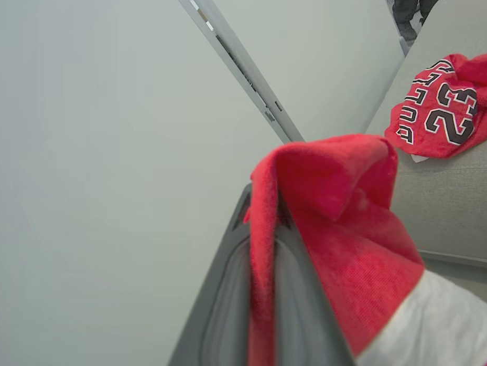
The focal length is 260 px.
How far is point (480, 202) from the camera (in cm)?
40.5
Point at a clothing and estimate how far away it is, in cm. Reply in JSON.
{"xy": [448, 116], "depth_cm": 40.9}
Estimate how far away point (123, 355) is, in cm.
50.5
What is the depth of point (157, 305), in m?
0.55
